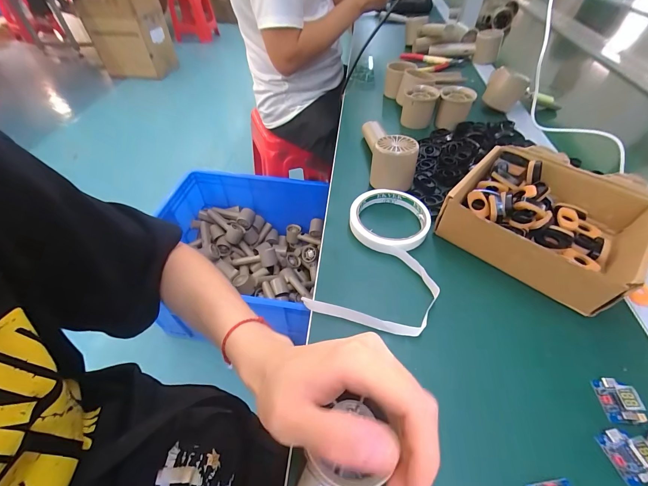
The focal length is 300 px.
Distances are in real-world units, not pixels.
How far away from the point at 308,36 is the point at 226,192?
564 mm

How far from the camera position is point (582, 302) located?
0.272m

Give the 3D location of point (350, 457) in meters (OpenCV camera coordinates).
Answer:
(0.011, 0.094, 0.132)

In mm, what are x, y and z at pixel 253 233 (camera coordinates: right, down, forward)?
(-263, -39, 1083)

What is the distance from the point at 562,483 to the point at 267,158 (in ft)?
3.461

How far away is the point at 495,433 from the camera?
223 mm

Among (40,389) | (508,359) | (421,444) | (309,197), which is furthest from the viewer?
(309,197)

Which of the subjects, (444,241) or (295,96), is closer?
(444,241)

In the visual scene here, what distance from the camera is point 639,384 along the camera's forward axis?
0.793 feet

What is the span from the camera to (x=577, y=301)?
0.274m

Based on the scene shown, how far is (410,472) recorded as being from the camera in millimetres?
143

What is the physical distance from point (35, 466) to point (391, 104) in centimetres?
66.5

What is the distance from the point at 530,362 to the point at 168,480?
34.7 centimetres

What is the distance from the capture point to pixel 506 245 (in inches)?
11.38

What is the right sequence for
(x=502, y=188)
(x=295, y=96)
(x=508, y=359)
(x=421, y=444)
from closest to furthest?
(x=421, y=444)
(x=508, y=359)
(x=502, y=188)
(x=295, y=96)

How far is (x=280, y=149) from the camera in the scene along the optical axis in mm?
978

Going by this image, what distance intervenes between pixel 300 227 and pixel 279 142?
316 mm

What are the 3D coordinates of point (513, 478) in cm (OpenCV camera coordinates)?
(12.8, 15.9, 20.5)

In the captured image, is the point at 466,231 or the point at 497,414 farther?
the point at 466,231

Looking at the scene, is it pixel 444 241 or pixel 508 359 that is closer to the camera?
pixel 508 359

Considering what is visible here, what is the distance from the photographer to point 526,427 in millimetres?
224

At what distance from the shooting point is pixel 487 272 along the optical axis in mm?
318

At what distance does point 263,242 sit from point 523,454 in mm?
974
